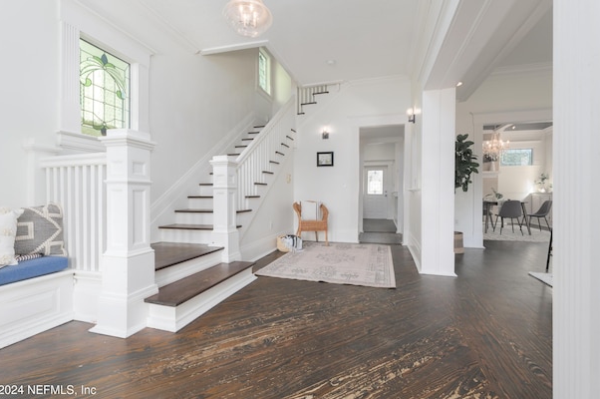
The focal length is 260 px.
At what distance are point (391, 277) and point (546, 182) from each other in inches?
369

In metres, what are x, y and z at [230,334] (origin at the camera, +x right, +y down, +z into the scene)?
(-0.47, 0.92, 1.82)

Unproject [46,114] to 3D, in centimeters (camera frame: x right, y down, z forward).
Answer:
(-218, -74, 231)

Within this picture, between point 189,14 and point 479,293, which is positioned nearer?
point 479,293

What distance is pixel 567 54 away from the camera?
2.25 feet

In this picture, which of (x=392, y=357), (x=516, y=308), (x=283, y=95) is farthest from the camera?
(x=283, y=95)

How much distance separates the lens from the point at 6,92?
2056 millimetres

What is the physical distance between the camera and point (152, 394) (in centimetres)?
127

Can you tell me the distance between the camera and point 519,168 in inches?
363

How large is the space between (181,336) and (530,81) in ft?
20.7

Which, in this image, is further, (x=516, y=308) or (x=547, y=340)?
(x=516, y=308)

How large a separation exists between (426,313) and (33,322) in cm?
284

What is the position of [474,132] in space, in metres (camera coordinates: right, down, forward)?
(3.35, -1.29, 4.91)

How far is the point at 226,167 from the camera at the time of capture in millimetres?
2947

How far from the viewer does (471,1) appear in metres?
1.69

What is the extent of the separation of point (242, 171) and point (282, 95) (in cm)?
465

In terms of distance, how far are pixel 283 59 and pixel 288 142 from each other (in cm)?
154

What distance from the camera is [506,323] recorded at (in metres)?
1.94

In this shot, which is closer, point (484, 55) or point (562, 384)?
point (562, 384)

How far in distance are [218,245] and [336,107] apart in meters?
3.82

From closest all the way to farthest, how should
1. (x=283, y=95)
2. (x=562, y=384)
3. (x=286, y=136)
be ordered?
1. (x=562, y=384)
2. (x=286, y=136)
3. (x=283, y=95)

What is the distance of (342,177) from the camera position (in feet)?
17.6

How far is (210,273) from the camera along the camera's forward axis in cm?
254
